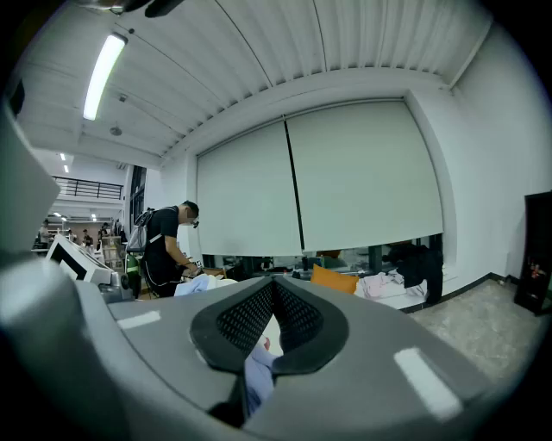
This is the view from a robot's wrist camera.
Let me check the distance from point x=193, y=172 to point x=316, y=136. Answer in m.
=> 2.07 metres
What's the camera depth reading for point x=295, y=180, in m?
=> 1.45 metres
I want to know how far point x=323, y=160 is from the camera. Answer in m.
=> 1.34 metres
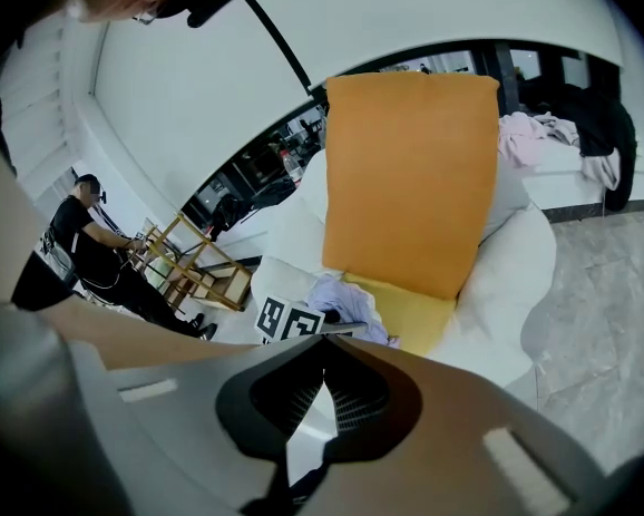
Let me check the distance from point x=181, y=210 to point x=410, y=318. Answer in m.
=> 2.06 metres
What's the camera depth reading for point x=410, y=318, in m?
=> 0.37 metres
I want to know how far point x=437, y=307 is from the camera. Answer in m.
=> 0.35 metres
